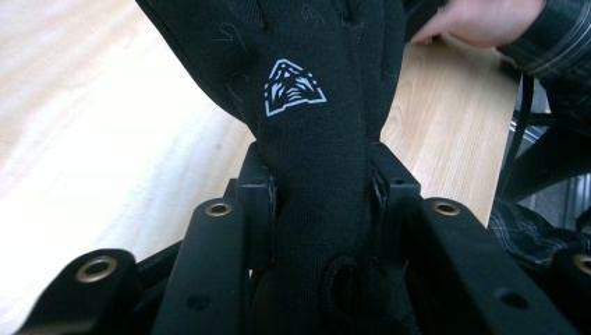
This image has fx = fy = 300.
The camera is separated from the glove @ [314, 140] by 8.7 cm.
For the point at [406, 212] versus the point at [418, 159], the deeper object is the point at [418, 159].
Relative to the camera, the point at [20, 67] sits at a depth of 22.6 cm.
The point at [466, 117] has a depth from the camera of 30.9 cm.
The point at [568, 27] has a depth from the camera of 27.5 cm.
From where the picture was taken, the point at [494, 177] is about 28.9 cm away.
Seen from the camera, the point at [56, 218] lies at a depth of 19.6 cm.
